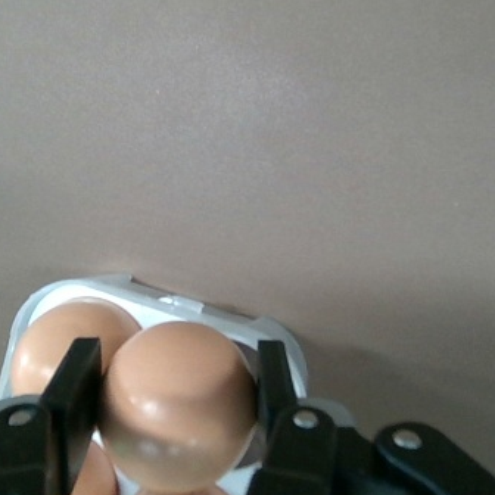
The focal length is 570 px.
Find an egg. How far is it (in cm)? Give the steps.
Position in the image: (49, 335)
Edge pixels: (12, 360), (136, 321)
Size in pixels = √((136 - 12)² + (360 - 321)²) = 130 px
Actual size ≈ 4.0 cm
Depth = focal length · actual size / size in pixels = 570 · 4.0 / 130 = 17.5 cm
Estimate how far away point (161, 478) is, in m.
0.133
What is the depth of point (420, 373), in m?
0.197
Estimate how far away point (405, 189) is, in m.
0.202
